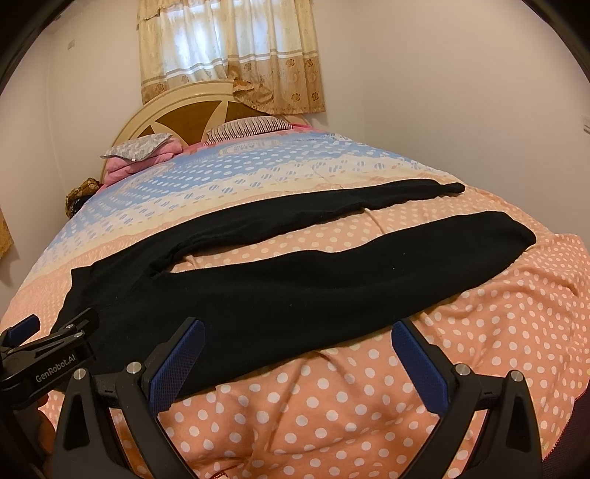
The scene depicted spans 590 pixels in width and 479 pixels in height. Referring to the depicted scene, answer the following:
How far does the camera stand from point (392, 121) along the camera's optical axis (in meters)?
1.471

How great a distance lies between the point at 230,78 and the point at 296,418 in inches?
77.75

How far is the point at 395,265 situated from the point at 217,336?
19.2 centimetres

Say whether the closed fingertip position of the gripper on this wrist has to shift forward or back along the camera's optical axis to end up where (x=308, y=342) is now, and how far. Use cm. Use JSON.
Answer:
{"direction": "forward", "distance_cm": 4.7}

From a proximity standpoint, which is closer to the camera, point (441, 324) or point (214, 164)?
point (441, 324)

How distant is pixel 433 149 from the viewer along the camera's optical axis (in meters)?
1.208

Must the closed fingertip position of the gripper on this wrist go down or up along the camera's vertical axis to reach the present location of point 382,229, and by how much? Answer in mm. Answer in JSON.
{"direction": "up", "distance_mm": 68}

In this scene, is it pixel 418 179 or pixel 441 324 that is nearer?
pixel 441 324

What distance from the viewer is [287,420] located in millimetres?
141

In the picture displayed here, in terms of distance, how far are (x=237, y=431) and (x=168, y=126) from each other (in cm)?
191.5

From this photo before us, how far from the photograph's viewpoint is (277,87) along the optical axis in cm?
144.7

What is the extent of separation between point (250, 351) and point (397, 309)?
0.135m

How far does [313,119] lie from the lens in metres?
1.742

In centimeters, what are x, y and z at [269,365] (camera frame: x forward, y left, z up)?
(17.1, 2.4, -9.3)

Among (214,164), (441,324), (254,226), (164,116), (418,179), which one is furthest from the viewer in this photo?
(164,116)

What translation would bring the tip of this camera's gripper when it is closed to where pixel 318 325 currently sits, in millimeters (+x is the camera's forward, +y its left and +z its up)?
(57, -16, -25)

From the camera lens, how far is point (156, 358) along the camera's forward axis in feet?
0.223

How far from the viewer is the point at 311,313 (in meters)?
0.193

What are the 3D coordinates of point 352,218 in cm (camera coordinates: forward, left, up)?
(31.0, -7.6, 4.8)

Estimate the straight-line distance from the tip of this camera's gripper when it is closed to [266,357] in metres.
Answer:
0.066

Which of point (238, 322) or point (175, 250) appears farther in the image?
point (175, 250)

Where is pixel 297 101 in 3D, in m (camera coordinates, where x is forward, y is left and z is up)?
(1.553, 0.009, 1.236)

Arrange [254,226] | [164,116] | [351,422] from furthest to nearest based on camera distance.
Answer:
[164,116]
[254,226]
[351,422]

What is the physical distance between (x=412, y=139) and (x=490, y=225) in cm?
144.6

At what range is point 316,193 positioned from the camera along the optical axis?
0.422 m

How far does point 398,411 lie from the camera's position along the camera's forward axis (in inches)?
5.34

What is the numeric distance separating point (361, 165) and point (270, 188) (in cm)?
27.6
